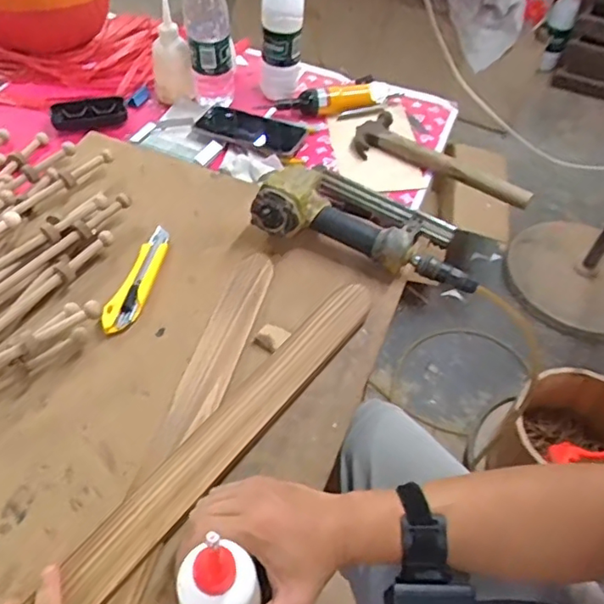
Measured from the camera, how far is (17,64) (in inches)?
35.35

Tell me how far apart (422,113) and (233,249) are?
411 millimetres

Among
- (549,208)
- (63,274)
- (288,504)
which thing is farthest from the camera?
(549,208)

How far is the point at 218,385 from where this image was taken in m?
0.584

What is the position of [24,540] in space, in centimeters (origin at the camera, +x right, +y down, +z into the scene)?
(-23.7, 20.4, 49.3)

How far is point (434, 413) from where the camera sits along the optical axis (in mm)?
1260

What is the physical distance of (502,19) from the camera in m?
1.618

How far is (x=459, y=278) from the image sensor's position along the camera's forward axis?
65.8 cm

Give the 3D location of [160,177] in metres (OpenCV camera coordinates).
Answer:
(-0.187, -0.165, 0.765)

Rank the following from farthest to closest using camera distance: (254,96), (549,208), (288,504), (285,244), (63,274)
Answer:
(549,208) > (254,96) > (285,244) > (63,274) > (288,504)

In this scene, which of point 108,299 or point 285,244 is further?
point 285,244

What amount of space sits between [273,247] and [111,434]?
0.955 feet

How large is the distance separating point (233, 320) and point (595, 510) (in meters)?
0.387

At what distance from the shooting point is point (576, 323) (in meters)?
1.379

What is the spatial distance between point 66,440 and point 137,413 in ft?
0.227

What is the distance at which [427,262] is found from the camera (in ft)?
2.204

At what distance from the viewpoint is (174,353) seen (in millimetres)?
618

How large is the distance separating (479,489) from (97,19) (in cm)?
88.9

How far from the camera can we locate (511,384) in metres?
1.305

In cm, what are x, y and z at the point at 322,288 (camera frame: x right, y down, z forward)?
(2.5, -1.7, 69.0)

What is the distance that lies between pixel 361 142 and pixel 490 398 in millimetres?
718

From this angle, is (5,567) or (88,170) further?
(88,170)

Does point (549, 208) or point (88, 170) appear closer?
point (88, 170)
